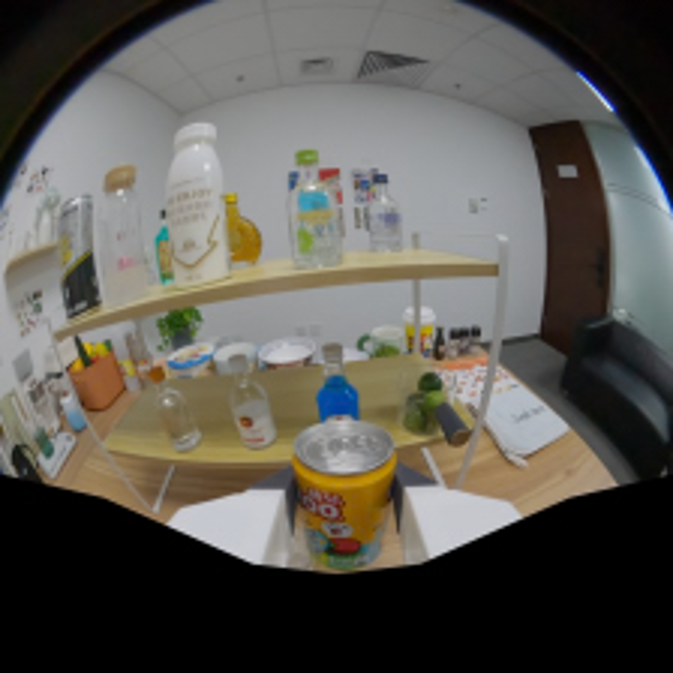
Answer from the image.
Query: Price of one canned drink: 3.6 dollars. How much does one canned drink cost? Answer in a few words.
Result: 3.6 dollars
Query: Looking at this photo, what's the depth of the amber bottle at [241, 232] (cm)?
Result: ~27.4 cm
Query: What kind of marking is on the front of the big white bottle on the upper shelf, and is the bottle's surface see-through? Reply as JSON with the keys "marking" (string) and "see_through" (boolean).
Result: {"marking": "printed lettering", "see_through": false}
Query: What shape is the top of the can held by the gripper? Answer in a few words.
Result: Round
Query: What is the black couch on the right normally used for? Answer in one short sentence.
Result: It is normally used for sitting on.
